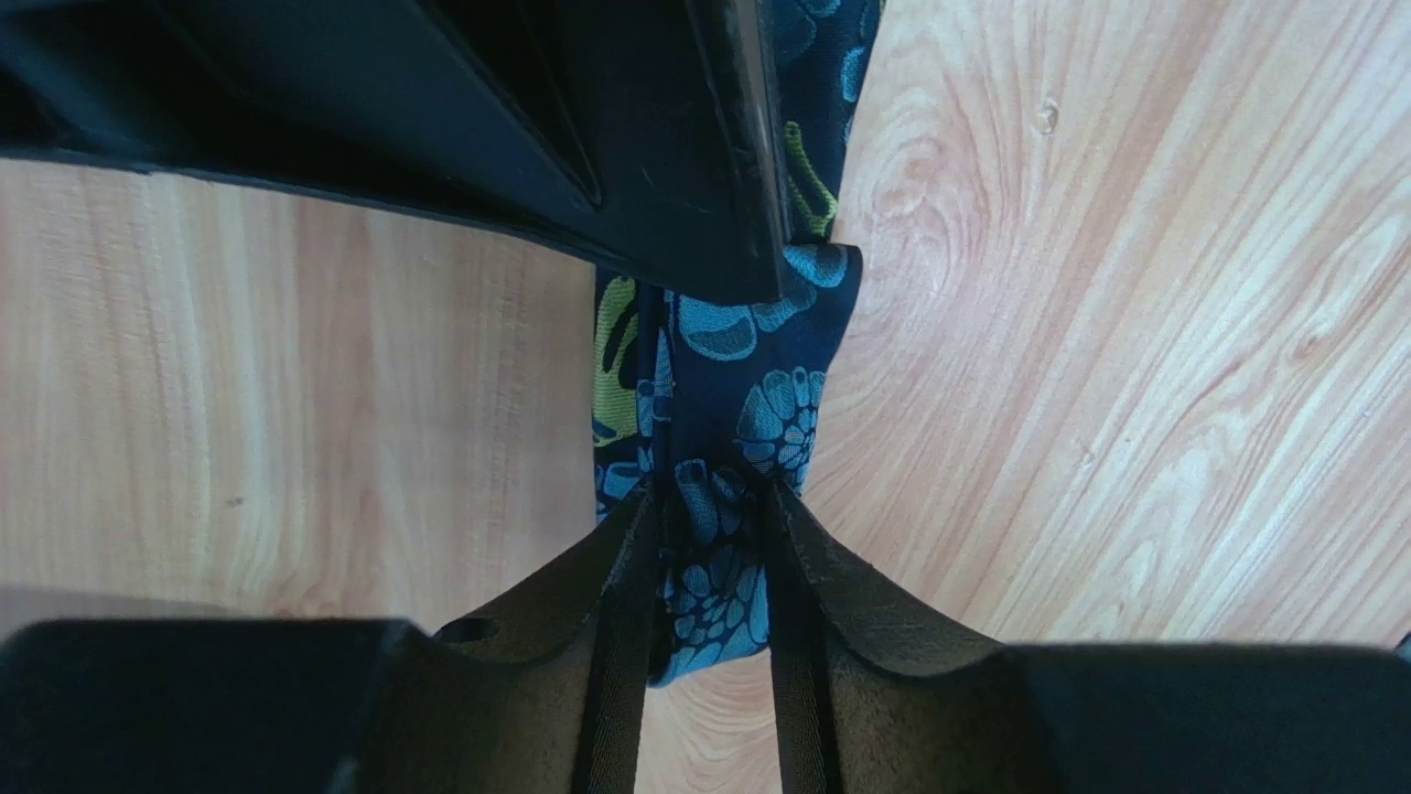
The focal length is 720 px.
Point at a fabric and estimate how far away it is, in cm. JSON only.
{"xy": [708, 371], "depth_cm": 12.8}
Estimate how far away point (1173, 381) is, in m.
0.147
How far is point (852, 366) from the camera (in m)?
0.144
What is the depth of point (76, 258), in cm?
13.0
